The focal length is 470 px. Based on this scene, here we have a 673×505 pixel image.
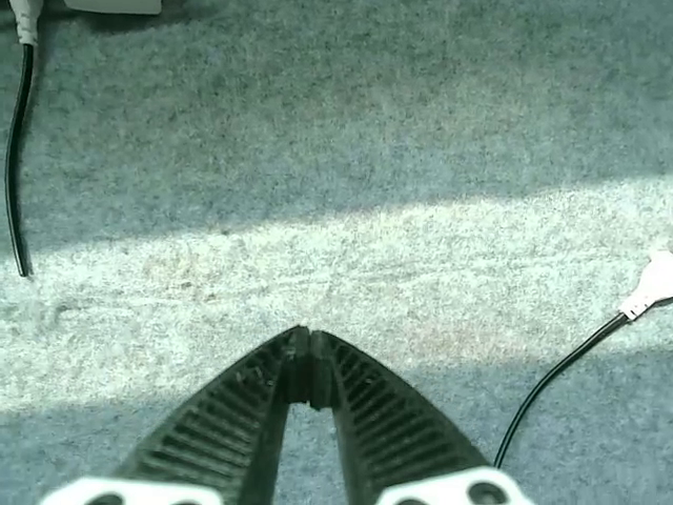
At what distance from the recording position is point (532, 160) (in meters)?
0.266

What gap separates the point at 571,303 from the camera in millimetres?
257

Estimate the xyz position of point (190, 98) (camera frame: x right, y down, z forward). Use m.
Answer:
(-0.089, -0.087, 0.267)

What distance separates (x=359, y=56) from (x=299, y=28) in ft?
0.125

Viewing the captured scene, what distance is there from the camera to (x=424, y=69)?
10.68 inches

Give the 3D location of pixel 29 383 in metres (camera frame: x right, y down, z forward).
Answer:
(-0.166, 0.068, 0.247)

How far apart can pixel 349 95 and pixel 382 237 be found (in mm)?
83

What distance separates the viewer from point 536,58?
0.897 ft

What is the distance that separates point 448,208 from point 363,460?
0.195 metres

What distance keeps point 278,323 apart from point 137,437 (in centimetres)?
9.2

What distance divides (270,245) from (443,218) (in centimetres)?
9.6

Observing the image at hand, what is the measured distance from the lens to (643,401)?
0.827 feet

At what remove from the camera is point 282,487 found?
0.243 meters

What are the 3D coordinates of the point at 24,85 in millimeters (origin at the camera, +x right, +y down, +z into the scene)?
(-182, -94, 265)

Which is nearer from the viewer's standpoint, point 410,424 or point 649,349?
point 410,424

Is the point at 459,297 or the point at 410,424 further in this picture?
the point at 459,297

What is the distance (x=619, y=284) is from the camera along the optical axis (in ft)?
0.849

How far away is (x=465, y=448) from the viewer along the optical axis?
0.087 metres

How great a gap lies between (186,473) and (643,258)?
0.263 metres

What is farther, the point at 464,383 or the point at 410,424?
the point at 464,383

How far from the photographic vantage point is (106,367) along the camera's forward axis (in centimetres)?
24.9
